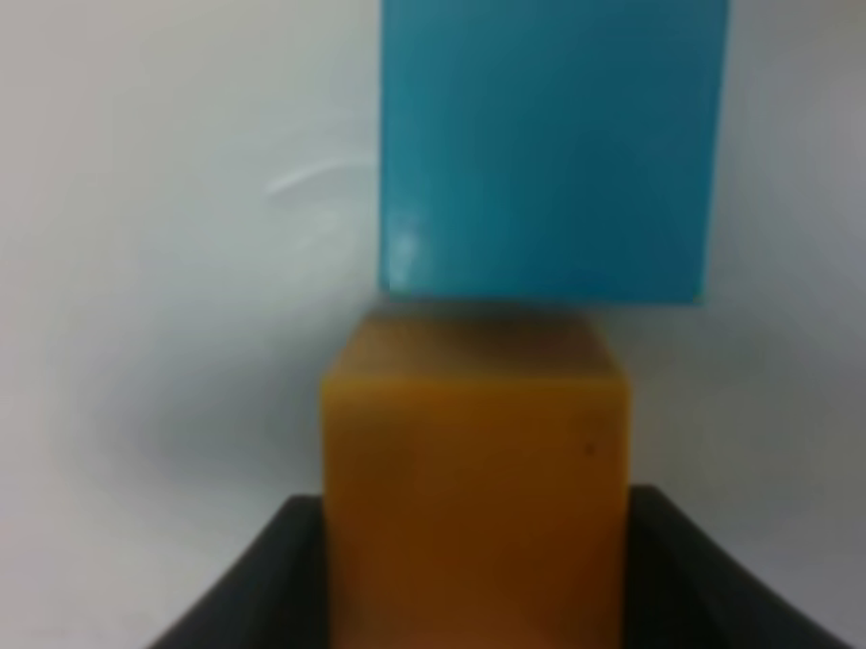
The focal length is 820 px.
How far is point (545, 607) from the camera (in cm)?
11.5
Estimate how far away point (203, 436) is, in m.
0.147
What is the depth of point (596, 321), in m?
0.139
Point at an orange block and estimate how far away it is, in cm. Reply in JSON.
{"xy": [476, 431], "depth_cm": 11.0}
